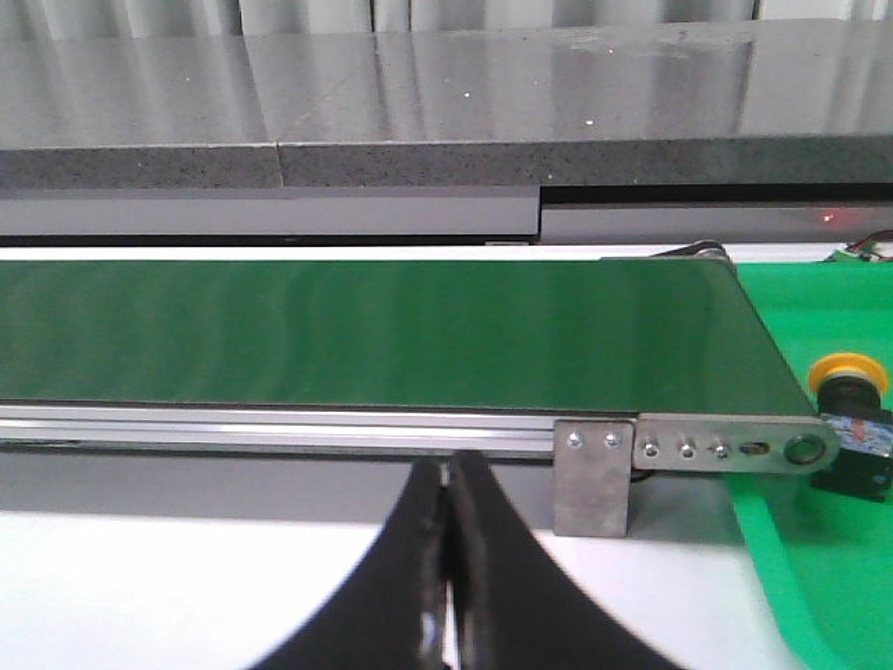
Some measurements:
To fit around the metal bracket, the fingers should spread 1.3 in.
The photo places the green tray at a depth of 11.7 in.
